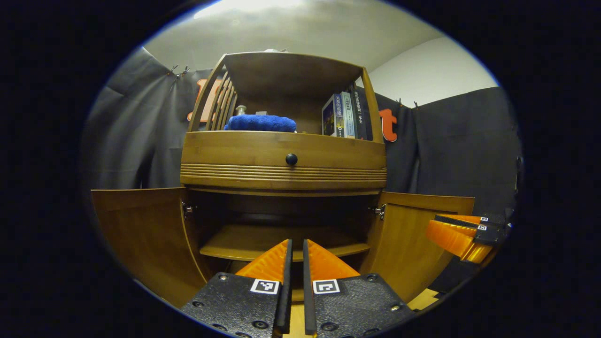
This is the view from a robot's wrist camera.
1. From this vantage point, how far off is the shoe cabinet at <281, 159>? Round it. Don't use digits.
Thirty-two centimetres
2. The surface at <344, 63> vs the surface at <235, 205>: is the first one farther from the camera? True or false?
False
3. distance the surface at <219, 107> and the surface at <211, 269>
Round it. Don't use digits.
Sixty-eight centimetres
